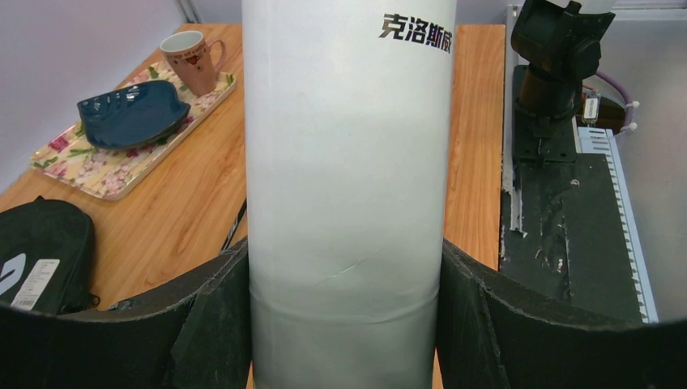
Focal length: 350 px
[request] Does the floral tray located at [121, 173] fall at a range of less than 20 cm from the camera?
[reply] no
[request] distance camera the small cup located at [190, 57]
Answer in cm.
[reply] The depth is 54.9 cm.
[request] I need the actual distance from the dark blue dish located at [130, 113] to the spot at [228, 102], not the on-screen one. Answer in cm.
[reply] Somewhere around 15.1 cm.
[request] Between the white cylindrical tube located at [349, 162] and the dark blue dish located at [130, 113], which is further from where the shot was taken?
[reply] The dark blue dish, by depth.
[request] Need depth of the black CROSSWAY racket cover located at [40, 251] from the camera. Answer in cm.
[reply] It's 41.8 cm away.
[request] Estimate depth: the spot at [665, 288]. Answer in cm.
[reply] 31.5 cm from the camera.
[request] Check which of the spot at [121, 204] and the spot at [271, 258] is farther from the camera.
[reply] Looks like the spot at [121, 204].
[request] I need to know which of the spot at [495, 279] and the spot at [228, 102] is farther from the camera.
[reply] The spot at [228, 102] sits farther back.
